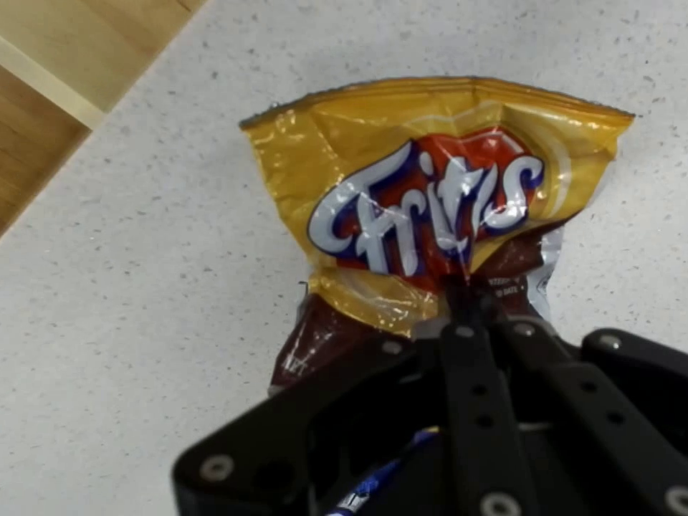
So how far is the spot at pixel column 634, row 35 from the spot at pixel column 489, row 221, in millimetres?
100 mm

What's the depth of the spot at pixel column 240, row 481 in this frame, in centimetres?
8.5 cm

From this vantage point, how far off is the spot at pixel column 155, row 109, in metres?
0.198 m

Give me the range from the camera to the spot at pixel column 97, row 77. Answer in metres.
0.267 m

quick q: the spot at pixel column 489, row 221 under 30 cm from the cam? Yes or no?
yes

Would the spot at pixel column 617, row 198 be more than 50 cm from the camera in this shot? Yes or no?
no

